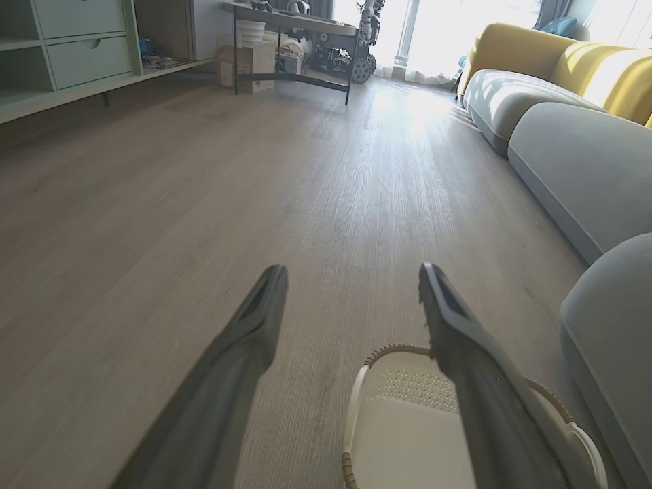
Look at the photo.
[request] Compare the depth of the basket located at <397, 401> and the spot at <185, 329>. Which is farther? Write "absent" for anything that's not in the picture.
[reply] spot at <185, 329>
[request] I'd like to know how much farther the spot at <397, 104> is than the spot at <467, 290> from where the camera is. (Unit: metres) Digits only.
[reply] 1.704
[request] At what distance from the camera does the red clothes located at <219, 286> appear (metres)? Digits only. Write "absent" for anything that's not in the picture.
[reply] absent
